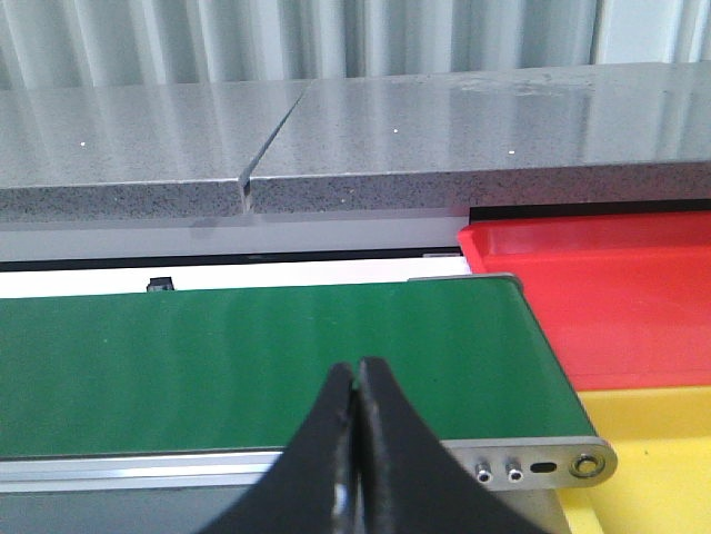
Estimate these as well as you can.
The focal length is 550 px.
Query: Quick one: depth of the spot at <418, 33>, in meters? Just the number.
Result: 1.081
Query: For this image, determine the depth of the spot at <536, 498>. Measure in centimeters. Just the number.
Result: 26.2
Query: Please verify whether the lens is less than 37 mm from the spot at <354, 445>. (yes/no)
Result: No
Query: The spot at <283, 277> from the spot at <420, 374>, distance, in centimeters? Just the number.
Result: 27.4
